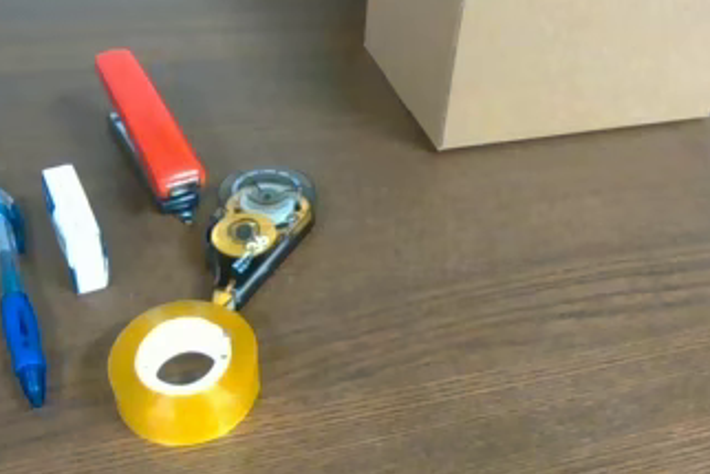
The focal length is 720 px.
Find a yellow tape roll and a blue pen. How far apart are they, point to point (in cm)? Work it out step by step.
Yellow tape roll: pixel (181, 413), depth ~ 25.0 cm
Blue pen: pixel (5, 232), depth ~ 31.3 cm
Gap across the image ~ 11.9 cm
Depth gap = 31.3 - 25.0 = 6.3 cm
Total distance = sqrt(gap across the image**2 + depth gap**2) = sqrt(11.9**2 + 6.3**2) = 13.5 cm
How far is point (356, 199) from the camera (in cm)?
36.9
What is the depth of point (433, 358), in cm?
30.0
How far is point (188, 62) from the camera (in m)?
0.451
